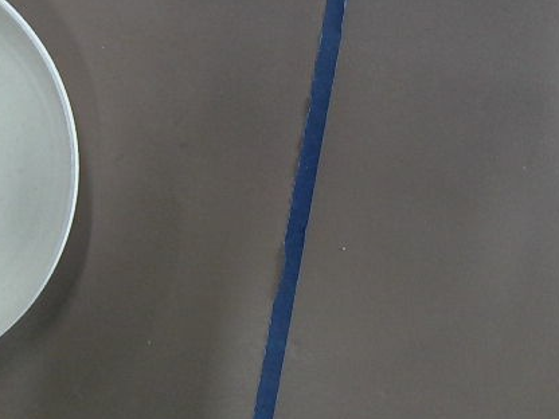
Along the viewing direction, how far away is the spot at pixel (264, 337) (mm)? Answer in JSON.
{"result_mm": 320}
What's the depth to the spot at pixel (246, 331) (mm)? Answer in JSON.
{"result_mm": 320}
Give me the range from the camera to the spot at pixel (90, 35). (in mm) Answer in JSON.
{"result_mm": 308}
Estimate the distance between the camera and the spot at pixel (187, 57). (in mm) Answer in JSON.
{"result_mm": 305}
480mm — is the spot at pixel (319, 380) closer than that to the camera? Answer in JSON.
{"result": true}
